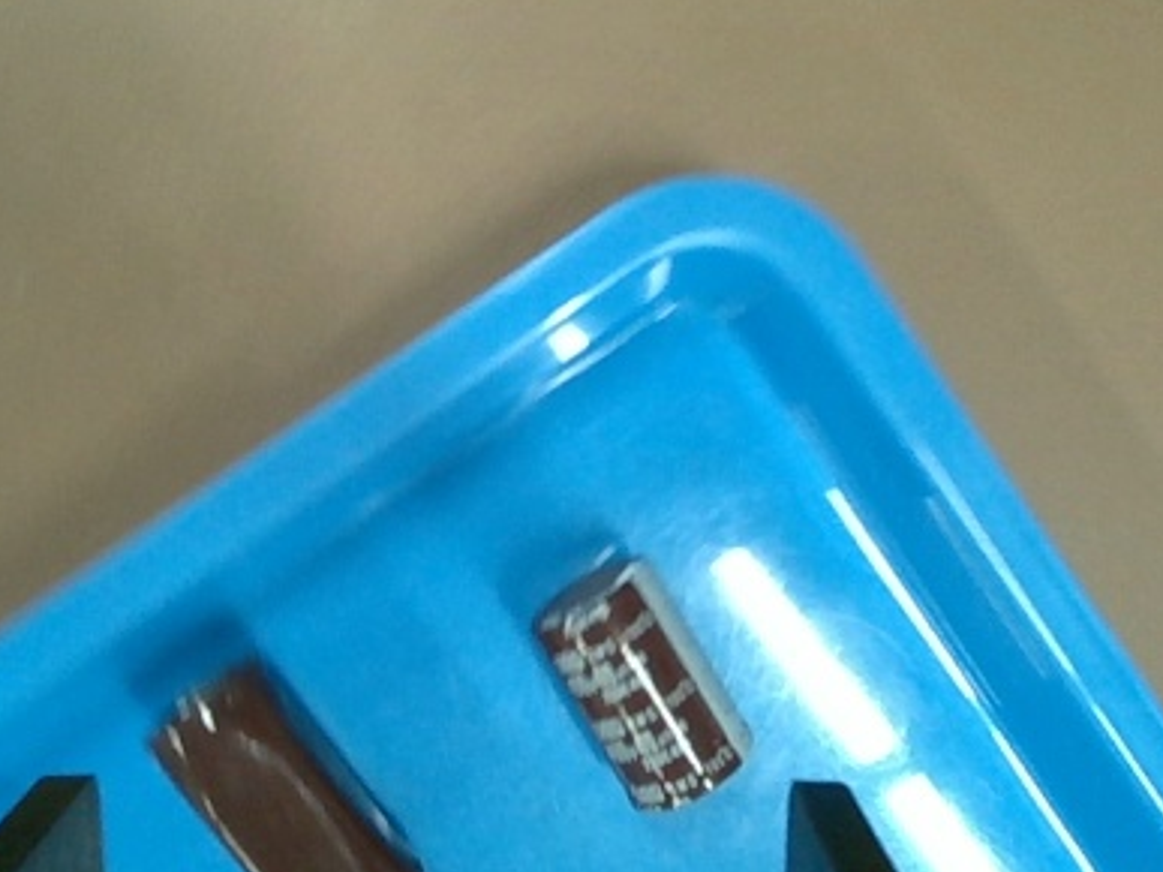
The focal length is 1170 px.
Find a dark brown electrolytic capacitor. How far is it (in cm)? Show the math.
Location: (271, 783)
Edge pixels: (236, 854), (344, 768)
Span in the image = sqrt((344 - 236)^2 + (854 - 768)^2) = 138 px
Physical span ≈ 2.7 cm
Distance from the camera = focal length * physical span / span in the image = 1170 * 2.7 / 138 = 22.9 cm
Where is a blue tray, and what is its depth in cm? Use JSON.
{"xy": [698, 392], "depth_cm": 26.4}
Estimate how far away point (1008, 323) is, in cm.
26.9
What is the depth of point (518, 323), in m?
0.23
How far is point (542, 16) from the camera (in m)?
0.26
